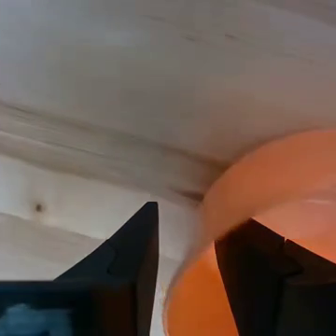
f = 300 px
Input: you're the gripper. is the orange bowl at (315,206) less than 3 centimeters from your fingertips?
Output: nope
